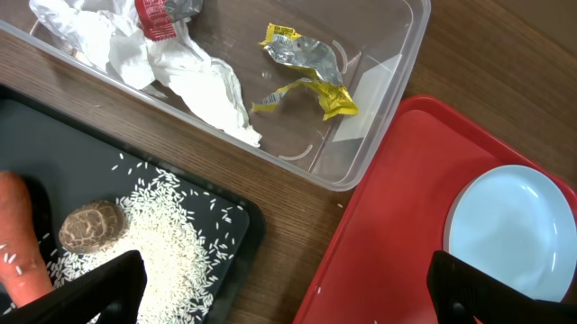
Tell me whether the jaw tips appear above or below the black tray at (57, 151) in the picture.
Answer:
Below.
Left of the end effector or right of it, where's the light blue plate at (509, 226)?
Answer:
right
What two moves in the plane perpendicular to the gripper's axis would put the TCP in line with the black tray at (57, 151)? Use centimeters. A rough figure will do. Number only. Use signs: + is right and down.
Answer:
(-21, 3)
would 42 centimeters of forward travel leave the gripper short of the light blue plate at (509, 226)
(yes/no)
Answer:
No.
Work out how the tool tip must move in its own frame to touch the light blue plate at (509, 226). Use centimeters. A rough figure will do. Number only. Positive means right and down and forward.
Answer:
(27, 15, 21)
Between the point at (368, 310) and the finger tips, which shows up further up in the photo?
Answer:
The finger tips.
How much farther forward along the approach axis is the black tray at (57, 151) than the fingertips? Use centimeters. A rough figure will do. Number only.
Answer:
16
